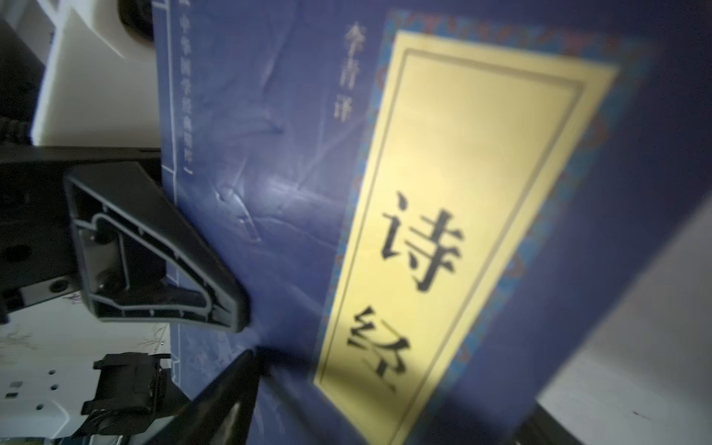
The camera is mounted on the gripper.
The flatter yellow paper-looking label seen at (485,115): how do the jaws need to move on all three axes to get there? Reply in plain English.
Estimate: 2.3 cm to the right, 8.4 cm up and 1.5 cm back.
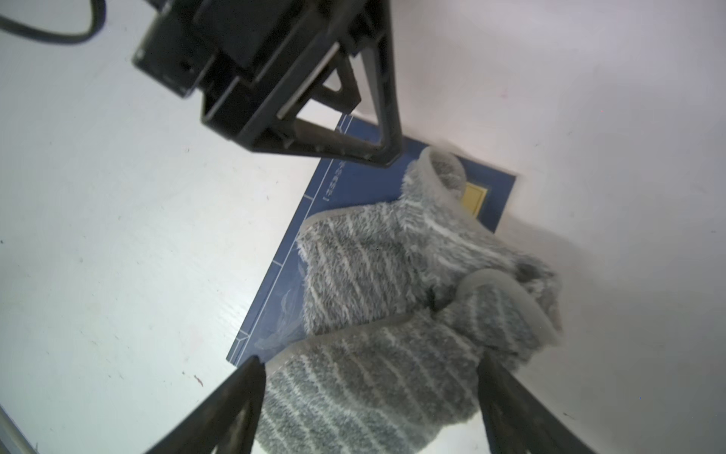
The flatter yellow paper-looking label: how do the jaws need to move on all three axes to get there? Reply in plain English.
Estimate: 7.8 cm to the right, 2.6 cm up and 10.7 cm forward.
